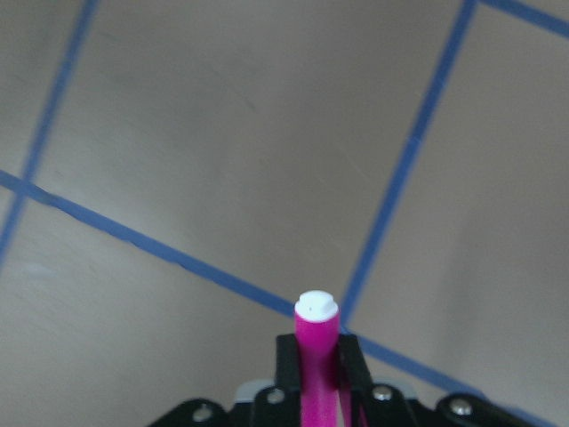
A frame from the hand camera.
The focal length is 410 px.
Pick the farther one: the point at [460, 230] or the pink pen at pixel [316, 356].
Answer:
point at [460, 230]
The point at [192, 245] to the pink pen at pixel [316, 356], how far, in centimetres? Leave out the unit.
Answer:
17.0
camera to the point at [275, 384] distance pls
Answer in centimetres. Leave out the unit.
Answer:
11.9
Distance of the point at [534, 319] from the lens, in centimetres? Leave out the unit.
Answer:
27.3
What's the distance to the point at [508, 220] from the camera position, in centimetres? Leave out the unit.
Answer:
27.3
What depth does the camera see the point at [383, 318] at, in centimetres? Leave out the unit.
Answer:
27.9
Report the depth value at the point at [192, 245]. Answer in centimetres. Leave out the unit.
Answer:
28.7
